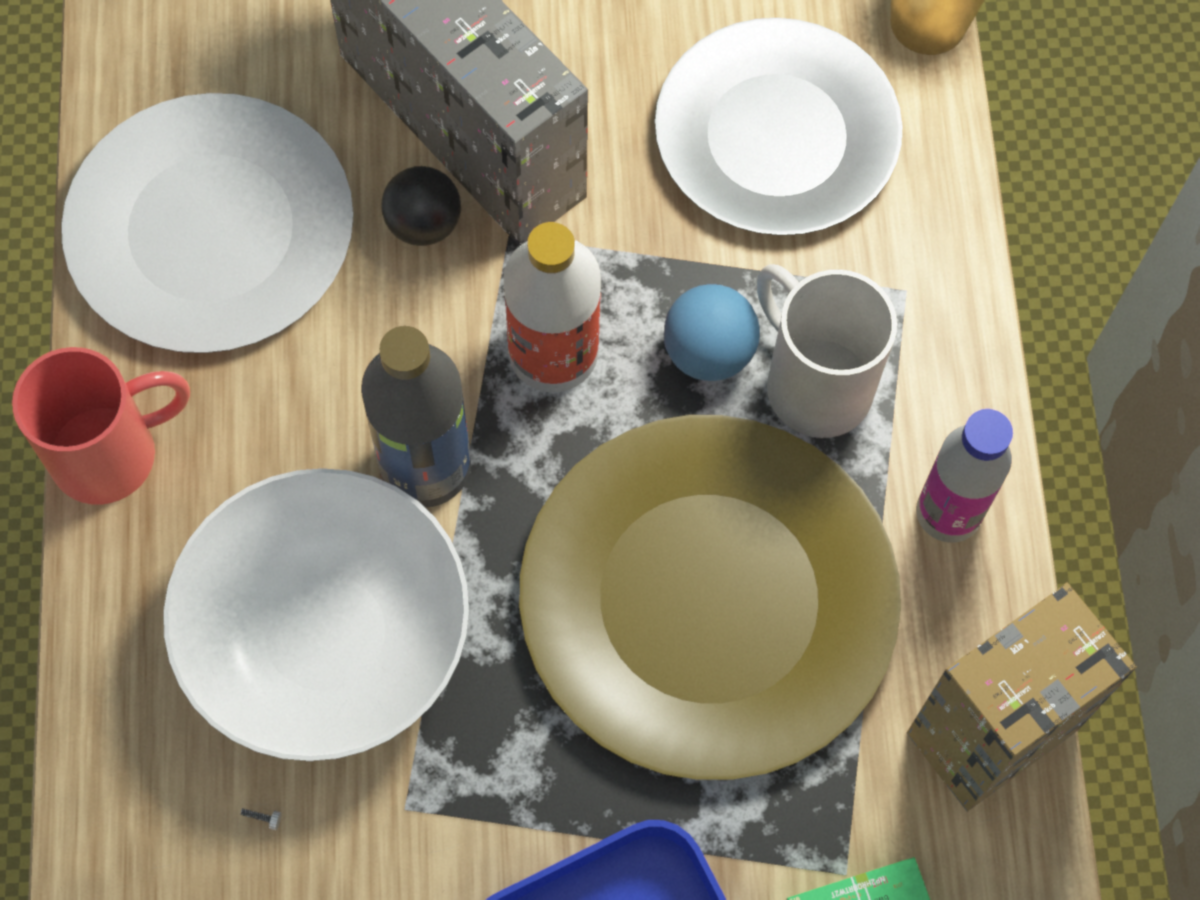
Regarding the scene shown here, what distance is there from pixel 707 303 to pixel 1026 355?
1.04 meters

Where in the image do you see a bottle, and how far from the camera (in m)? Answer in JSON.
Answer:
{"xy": [417, 417], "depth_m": 1.315}

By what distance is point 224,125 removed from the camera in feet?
5.07

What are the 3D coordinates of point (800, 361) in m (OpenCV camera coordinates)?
(0.130, -0.057, 1.376)

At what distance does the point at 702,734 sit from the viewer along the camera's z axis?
4.545ft

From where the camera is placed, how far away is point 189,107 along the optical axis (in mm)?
1547

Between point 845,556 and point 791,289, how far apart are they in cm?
18.4

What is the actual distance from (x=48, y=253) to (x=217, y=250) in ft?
3.23

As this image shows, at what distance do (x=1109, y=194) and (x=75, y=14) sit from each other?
1325 mm

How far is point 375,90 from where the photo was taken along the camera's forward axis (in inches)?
61.58

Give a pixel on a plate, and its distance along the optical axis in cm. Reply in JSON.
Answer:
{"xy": [778, 125], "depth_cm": 155.9}

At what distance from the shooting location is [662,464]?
1.45m

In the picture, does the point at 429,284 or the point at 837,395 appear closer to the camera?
the point at 837,395

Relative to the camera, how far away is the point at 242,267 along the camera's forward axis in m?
1.51

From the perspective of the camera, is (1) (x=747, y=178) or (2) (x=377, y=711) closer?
(2) (x=377, y=711)

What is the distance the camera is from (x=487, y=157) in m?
1.45

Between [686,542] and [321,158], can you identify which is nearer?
[686,542]

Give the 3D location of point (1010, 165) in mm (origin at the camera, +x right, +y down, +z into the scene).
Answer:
(481, -333, 2486)

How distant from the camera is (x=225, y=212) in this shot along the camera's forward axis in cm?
152.8
